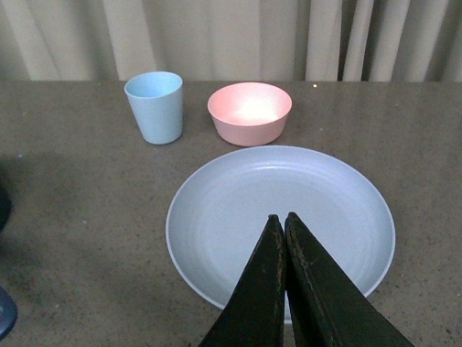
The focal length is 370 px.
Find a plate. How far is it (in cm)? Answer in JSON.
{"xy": [222, 205], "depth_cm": 40.7}
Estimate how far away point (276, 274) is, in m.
0.074
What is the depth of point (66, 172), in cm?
46.9
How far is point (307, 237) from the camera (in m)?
0.087
